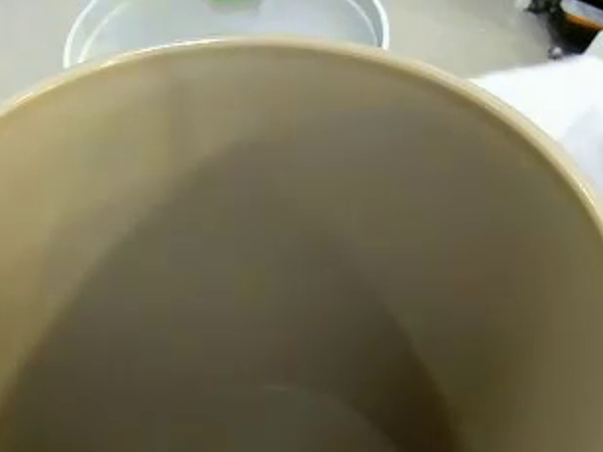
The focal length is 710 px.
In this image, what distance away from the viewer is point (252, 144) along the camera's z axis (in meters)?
0.125

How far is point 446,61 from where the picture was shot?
232.4 centimetres

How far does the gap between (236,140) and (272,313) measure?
0.123 feet

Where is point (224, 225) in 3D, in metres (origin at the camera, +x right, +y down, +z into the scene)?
(-0.014, 0.000, 0.132)

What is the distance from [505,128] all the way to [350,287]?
0.047 metres

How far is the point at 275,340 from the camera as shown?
14.5 centimetres

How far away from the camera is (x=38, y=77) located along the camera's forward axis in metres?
1.937

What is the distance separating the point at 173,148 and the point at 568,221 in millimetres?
67

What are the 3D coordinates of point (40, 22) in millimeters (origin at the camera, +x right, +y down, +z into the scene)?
(-813, -665, 2109)

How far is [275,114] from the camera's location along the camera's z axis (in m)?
0.122

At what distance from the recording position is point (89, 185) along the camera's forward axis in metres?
0.119

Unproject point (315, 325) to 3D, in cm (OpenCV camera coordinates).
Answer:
(0.3, 2.0, 14.3)

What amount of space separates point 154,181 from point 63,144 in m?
0.018

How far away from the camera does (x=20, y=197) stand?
11.0cm

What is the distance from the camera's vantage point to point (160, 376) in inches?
5.62

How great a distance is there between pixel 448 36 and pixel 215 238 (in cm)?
245.3

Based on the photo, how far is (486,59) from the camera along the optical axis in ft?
7.821
